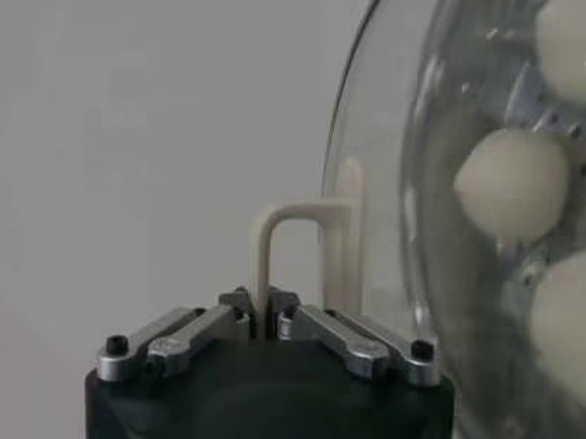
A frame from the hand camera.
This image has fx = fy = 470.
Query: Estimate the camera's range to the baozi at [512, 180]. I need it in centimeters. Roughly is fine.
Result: About 27 cm.
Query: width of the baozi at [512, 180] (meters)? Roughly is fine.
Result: About 0.07 m.
